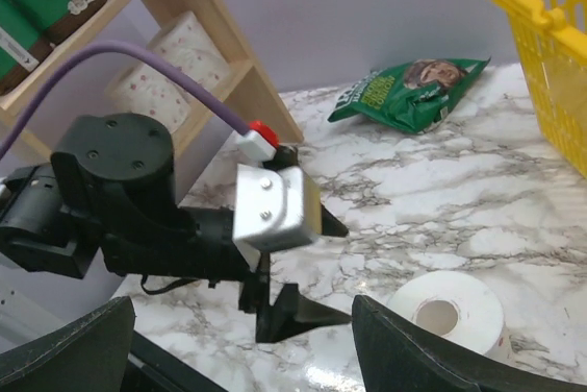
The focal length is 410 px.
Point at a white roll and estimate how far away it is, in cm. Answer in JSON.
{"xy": [452, 304], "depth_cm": 38.9}
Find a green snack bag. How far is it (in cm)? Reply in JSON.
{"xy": [410, 96], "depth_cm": 71.0}
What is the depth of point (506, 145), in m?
0.606
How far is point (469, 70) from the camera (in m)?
0.700
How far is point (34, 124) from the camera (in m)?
0.807
